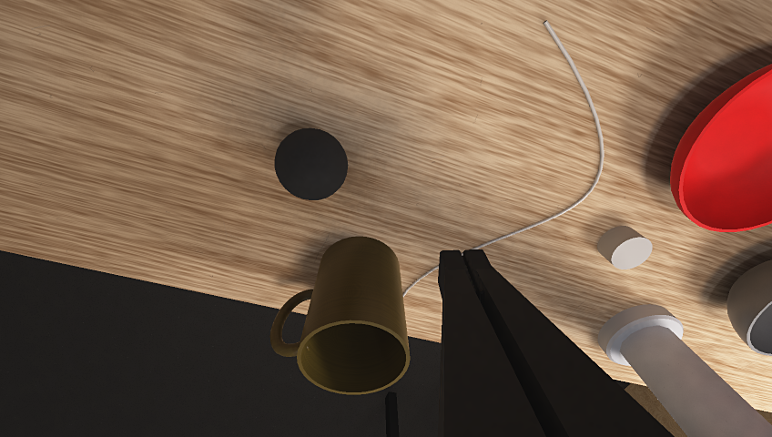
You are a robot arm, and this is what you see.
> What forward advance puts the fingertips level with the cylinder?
151 mm.
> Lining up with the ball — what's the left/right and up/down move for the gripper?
Left: 82 mm / up: 6 mm.
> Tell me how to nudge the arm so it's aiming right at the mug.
Left: 60 mm / down: 90 mm.
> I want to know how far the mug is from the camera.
235 mm.
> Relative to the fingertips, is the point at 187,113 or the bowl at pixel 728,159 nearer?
The point at 187,113.
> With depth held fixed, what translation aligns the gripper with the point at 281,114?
Left: 114 mm / up: 31 mm.
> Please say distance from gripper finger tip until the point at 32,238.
417 mm.
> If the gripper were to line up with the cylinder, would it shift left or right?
Right.
